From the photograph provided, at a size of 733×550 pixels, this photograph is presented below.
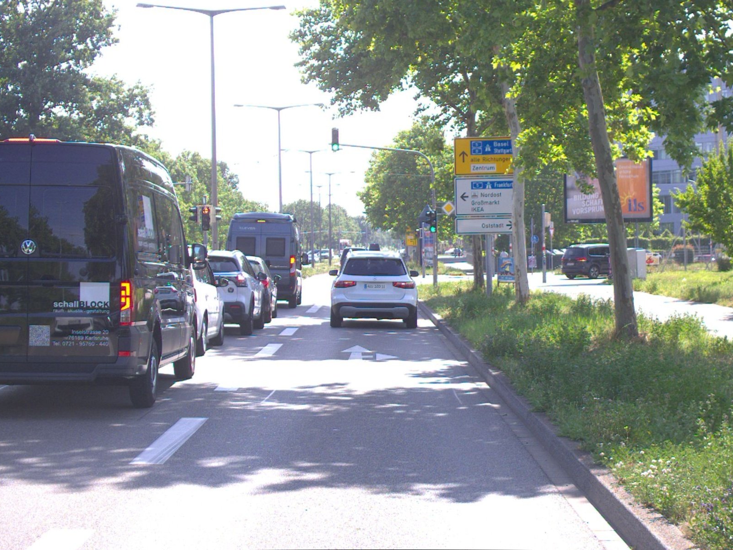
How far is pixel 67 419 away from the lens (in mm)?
14298

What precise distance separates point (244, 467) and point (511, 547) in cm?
353

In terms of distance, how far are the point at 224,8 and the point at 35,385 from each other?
42335 millimetres

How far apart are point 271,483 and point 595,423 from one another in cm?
264

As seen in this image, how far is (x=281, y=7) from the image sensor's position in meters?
56.0

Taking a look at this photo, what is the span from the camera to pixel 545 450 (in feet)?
41.1

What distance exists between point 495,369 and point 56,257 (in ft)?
23.2

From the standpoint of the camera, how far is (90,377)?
1421cm

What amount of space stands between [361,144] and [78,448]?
4446 cm

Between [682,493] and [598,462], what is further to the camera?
[598,462]

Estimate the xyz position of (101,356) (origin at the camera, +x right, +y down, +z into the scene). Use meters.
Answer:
(-2.40, 0.73, 14.24)

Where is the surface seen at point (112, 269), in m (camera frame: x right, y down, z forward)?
(-2.32, -0.05, 14.33)

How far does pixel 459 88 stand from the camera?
48.9 m

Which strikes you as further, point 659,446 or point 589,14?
point 589,14

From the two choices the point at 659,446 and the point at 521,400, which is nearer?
the point at 659,446

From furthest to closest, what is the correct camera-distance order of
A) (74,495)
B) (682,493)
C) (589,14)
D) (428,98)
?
(428,98) > (589,14) > (74,495) > (682,493)

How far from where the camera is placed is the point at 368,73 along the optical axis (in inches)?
1900

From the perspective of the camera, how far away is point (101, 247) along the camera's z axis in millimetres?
14325

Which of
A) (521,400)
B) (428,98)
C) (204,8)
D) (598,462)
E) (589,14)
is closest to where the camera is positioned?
(598,462)

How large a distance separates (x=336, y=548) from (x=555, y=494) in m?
2.31

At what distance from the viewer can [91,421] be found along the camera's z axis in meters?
14.2

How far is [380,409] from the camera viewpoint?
1556cm

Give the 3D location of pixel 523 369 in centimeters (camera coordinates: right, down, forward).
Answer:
(180, 107, 1791)
